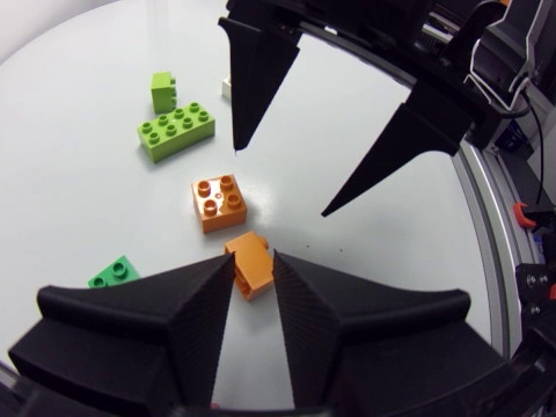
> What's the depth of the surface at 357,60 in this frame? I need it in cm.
38.6 centimeters
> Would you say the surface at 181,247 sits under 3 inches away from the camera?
No
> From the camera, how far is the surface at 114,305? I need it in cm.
4.5 centimeters
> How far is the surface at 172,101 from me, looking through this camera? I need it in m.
0.230 meters
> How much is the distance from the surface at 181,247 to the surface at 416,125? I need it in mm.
156 millimeters
